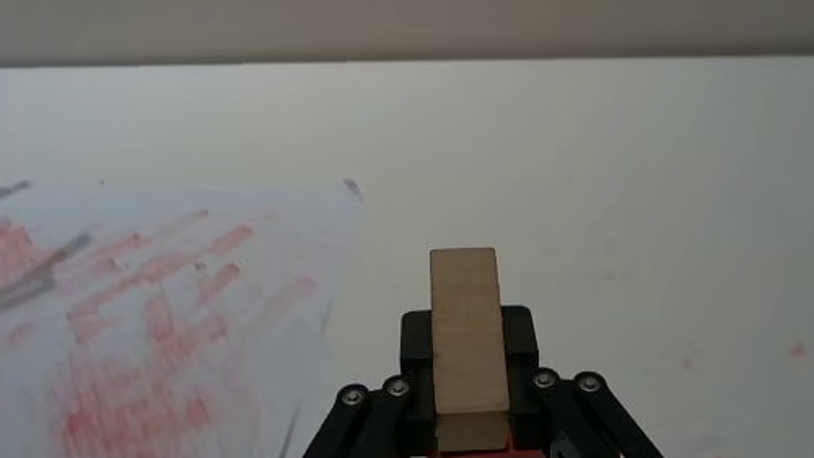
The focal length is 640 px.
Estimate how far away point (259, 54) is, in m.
0.50
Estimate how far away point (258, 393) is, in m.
0.27
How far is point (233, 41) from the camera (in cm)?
49.8
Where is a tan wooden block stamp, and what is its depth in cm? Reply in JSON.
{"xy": [466, 343], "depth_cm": 15.0}
